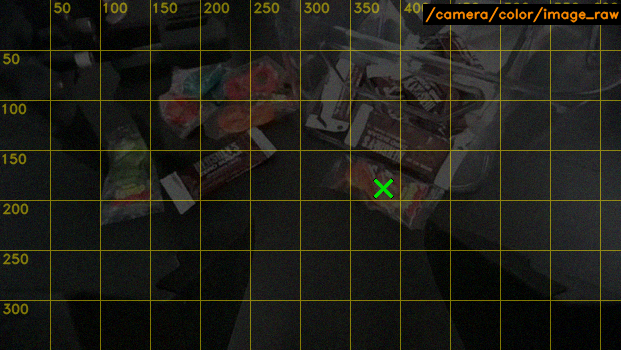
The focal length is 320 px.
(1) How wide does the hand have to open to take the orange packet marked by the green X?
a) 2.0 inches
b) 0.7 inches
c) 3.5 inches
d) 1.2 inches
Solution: d
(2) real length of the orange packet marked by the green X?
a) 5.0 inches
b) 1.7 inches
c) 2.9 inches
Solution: c
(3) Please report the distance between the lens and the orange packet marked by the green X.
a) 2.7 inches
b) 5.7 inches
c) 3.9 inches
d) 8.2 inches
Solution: d
